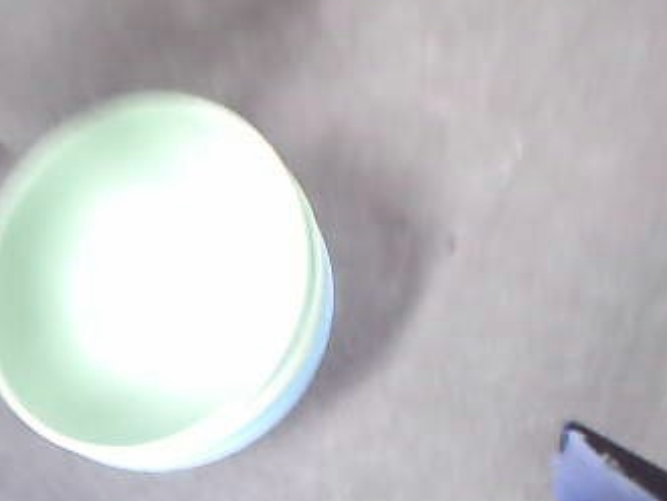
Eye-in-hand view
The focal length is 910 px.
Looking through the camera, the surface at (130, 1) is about 0.48 m away.
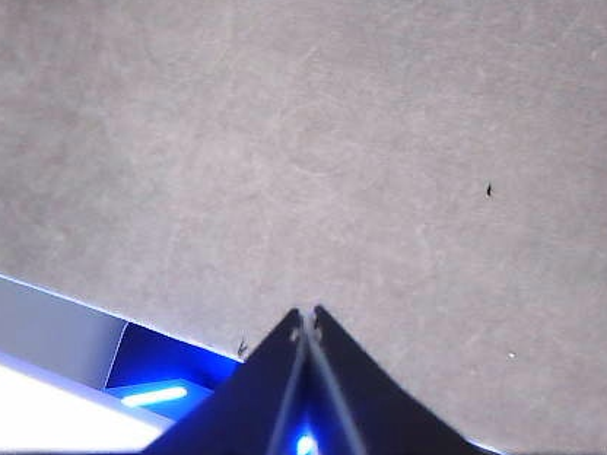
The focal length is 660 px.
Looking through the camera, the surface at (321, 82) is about 0.38 m away.
